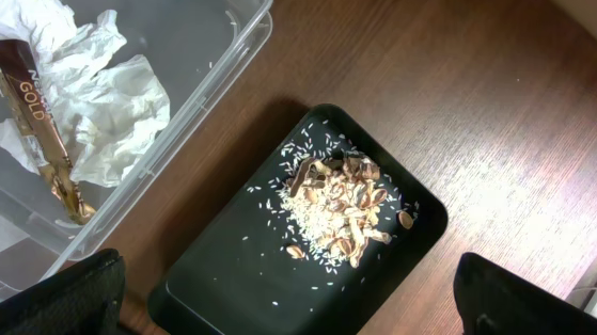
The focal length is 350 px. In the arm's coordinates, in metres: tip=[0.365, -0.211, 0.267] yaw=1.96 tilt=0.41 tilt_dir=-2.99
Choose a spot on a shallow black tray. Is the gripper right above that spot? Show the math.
Shallow black tray: at (222, 285)
Going straight down, the gripper lands at: (262, 168)
Offset right in the picture: about -0.040 m
Offset up in the picture: about -0.127 m
Picture right, in the arm's axes = (cos(yaw), sin(yaw)) = (cos(1.96), sin(1.96)) = (-0.379, 0.925)
Picture up, in the arm's axes = (-sin(yaw), cos(yaw)) = (-0.925, -0.379)
Move = offset right * picture right + offset up * picture up = -0.040 * (-0.379, 0.925) + (-0.127) * (-0.925, -0.379) = (0.133, 0.011) m
Target = tip + move = (0.365, -0.211) + (0.133, 0.011) = (0.498, -0.200) m
Length of the move = sqrt(0.133^2 + 0.011^2) = 0.133 m
Lined up (within 0.02 m)? 0.133 >= 0.02, so no
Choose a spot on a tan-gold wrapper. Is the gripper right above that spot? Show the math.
Tan-gold wrapper: at (9, 58)
Going straight down, the gripper lands at: (262, 168)
Offset right in the picture: about -0.207 m
Offset up in the picture: about 0.094 m
Picture right, in the arm's axes = (cos(yaw), sin(yaw)) = (cos(1.96), sin(1.96)) = (-0.379, 0.925)
Picture up, in the arm's axes = (-sin(yaw), cos(yaw)) = (-0.925, -0.379)
Move = offset right * picture right + offset up * picture up = -0.207 * (-0.379, 0.925) + 0.094 * (-0.925, -0.379) = (-0.008, -0.227) m
Target = tip + move = (0.365, -0.211) + (-0.008, -0.227) = (0.357, -0.438) m
Length of the move = sqrt((-0.008)^2 + (-0.227)^2) = 0.227 m
Lined up (within 0.02 m)? 0.227 >= 0.02, so no
